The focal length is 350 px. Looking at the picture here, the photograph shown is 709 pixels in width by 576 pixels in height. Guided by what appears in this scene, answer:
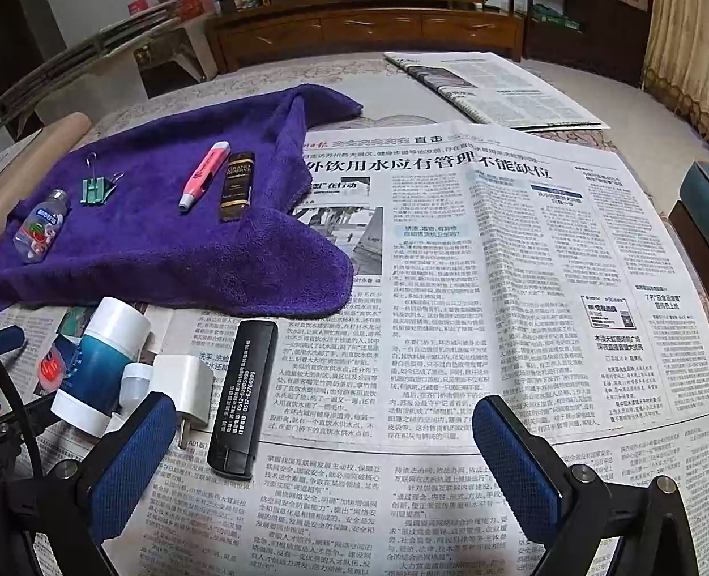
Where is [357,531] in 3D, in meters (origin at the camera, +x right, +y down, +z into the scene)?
(0.003, 0.101, 0.120)

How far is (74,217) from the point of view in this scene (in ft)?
0.884

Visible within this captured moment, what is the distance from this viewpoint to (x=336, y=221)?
22.5 cm

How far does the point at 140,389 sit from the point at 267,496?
80 mm

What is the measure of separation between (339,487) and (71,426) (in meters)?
0.165

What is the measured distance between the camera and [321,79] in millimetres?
399

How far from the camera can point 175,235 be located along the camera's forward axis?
228 millimetres

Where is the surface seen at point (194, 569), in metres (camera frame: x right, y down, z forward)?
(-0.069, 0.127, 0.107)

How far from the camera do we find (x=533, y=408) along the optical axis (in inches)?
5.56

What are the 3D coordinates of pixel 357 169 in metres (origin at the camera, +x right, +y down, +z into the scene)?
(0.003, -0.091, 0.260)

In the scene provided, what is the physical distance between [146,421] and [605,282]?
0.244 metres

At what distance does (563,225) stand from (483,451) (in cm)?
17.8

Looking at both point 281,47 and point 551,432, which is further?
point 281,47

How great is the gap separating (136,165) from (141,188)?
62 millimetres

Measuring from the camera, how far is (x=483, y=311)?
0.580 feet

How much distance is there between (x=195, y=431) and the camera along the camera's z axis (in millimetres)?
149

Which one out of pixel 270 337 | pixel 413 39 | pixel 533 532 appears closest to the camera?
pixel 533 532

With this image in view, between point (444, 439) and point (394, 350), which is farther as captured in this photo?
point (394, 350)

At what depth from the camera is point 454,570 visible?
0.105m

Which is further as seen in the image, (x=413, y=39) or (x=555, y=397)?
(x=413, y=39)

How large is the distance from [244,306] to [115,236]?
15.8cm

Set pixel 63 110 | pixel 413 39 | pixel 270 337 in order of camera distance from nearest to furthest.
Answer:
pixel 270 337 < pixel 63 110 < pixel 413 39

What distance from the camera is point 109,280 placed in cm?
18.1
